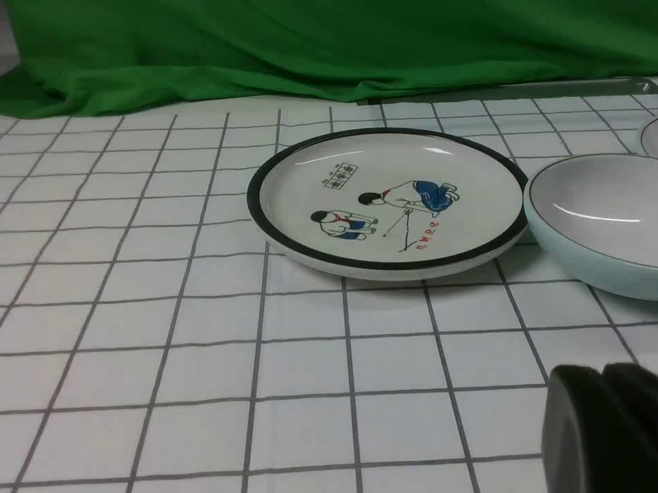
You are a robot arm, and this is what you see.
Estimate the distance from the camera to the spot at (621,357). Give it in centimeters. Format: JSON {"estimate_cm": 31.2}
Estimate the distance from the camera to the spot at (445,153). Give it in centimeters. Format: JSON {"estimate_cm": 46.6}
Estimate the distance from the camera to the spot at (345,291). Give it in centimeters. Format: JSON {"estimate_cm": 36.4}
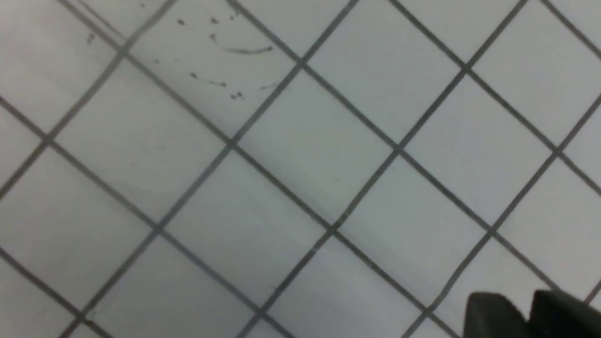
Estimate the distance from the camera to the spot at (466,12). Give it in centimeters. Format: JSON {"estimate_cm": 20.7}
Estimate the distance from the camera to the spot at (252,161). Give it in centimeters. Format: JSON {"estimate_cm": 19.8}
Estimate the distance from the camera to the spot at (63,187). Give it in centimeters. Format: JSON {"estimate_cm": 19.2}
